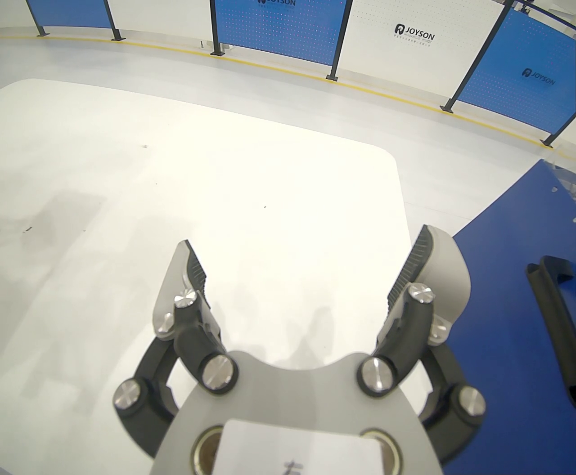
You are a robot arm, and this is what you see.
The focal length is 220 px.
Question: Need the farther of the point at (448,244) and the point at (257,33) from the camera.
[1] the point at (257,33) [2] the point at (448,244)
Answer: 1

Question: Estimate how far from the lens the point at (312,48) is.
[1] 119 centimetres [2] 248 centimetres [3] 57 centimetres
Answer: 2

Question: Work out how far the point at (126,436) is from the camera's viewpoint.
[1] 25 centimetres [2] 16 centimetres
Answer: 2

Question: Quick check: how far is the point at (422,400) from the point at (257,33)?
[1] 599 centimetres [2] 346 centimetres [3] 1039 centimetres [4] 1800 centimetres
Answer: 2

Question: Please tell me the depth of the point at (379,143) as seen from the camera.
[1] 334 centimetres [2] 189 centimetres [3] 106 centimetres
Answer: 2

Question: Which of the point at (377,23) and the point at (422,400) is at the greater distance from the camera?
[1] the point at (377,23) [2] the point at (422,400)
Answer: 1

